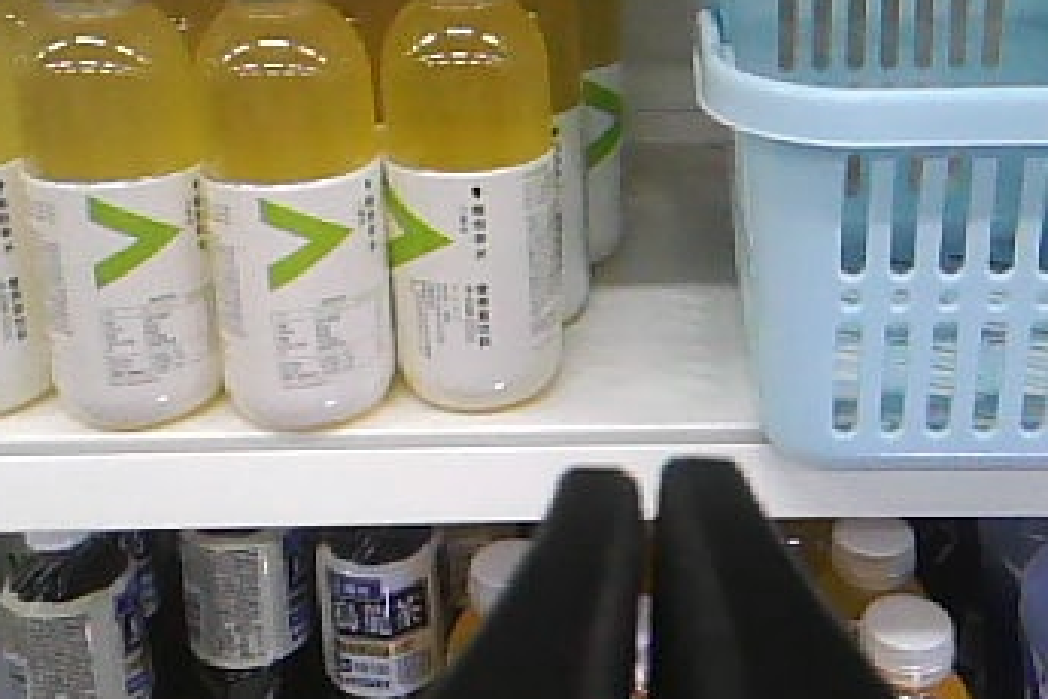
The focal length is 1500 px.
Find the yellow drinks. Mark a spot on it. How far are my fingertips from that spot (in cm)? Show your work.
Where the fingertips would meet: pixel (652, 568), depth: about 12.0 cm
Yellow drinks: pixel (293, 159), depth: about 53.4 cm
Forward = object depth - fingertip depth = 53.4 - 12.0 = 41.4 cm
Right of the fingertips: about -12.7 cm
Down from the fingertips: about -4.2 cm
Distance = sqrt(forward^2 + right^2 + down^2) = sqrt(41.4^2 + (-12.7)^2 + (-4.2)^2) = 43.5 cm
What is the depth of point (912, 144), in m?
0.469
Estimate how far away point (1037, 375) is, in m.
0.530
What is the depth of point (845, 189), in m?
0.499
